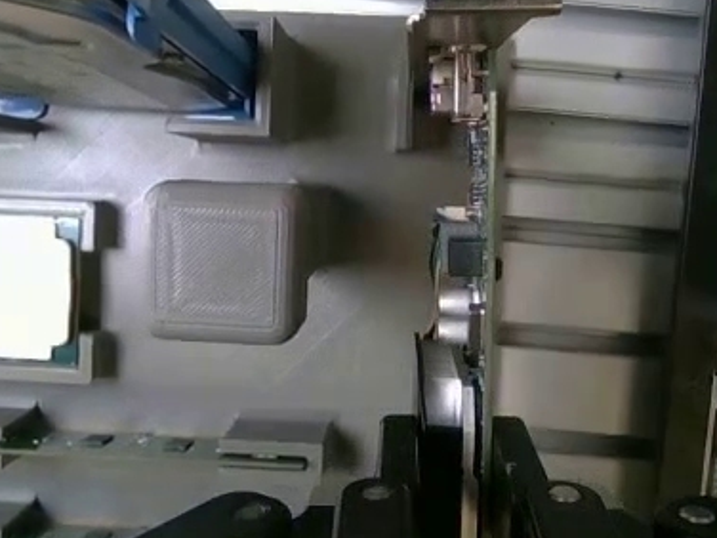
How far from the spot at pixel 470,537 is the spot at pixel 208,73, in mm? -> roughly 131 mm
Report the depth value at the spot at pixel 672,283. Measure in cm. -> Maybe 27.5 cm.
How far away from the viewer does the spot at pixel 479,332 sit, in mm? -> It's roughly 150 mm from the lens.
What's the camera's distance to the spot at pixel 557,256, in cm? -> It's roughly 27.8 cm from the lens.
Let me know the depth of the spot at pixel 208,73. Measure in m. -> Its depth is about 0.198 m.
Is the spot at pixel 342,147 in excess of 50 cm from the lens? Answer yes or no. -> No
